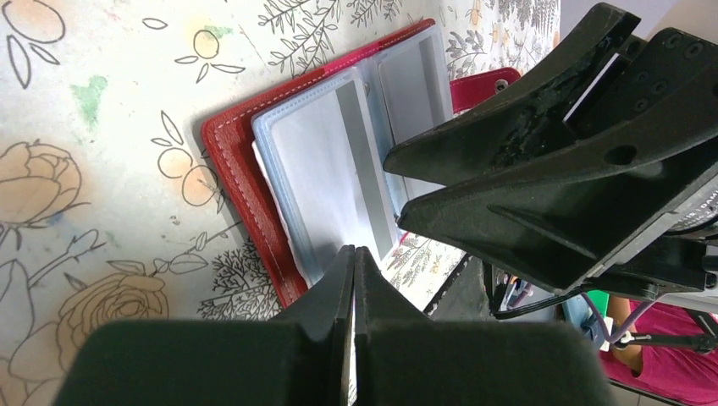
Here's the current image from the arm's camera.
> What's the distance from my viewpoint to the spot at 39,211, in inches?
3.2 inches
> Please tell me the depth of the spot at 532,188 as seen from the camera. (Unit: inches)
5.3 inches
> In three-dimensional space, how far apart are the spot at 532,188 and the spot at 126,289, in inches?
5.4 inches
